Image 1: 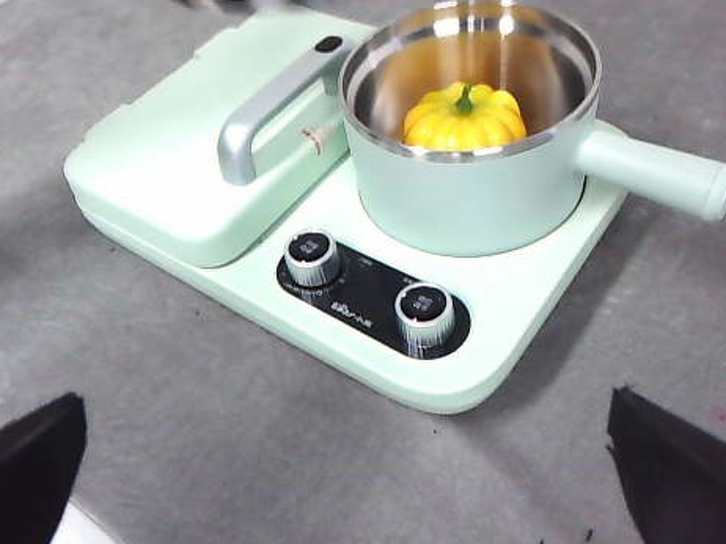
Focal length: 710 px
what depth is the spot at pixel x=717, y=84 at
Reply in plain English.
Its depth is about 60.4 cm.
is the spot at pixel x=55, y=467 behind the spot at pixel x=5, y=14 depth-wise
no
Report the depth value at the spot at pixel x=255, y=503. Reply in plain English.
41.8 cm.
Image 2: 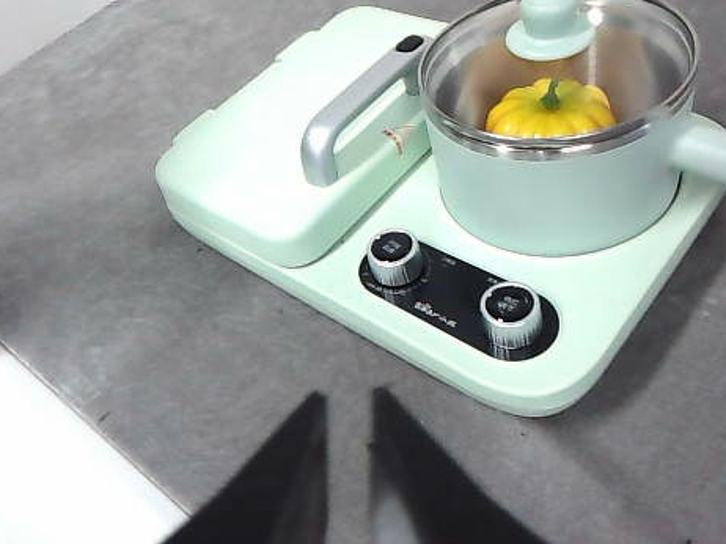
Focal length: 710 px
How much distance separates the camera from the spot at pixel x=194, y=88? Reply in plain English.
Approximately 76.0 cm.
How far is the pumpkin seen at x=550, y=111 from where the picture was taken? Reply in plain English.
Estimated at 43.8 cm.
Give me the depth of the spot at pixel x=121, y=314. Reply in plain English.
The spot at pixel x=121, y=314 sits about 56.0 cm away.
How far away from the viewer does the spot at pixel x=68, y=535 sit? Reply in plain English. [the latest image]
I'd estimate 44.5 cm.
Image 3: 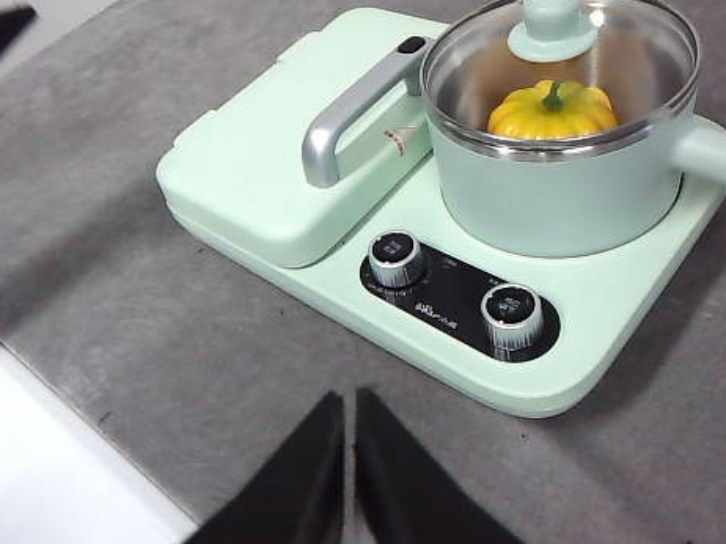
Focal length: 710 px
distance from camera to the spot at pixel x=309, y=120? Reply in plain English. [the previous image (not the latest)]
Somewhere near 52.5 cm.
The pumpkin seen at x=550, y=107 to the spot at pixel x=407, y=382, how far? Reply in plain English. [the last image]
My estimate is 19.7 cm.
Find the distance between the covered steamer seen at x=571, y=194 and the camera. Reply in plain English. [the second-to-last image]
I'd estimate 39.7 cm.
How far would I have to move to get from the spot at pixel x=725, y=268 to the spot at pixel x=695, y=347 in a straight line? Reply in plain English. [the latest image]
I get 6.9 cm.
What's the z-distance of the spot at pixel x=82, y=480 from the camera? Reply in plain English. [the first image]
Looks like 44.2 cm.
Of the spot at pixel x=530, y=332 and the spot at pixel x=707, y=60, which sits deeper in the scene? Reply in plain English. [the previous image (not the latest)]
The spot at pixel x=707, y=60 is further away.
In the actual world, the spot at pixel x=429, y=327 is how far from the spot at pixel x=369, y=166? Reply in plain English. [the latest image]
Around 12.7 cm.
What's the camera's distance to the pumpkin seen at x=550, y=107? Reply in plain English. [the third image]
Depth: 44.0 cm.
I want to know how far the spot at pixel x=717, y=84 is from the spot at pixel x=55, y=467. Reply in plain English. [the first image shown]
Just about 63.1 cm.
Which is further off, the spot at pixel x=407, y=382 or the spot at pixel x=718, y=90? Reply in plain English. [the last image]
The spot at pixel x=718, y=90 is the more distant one.
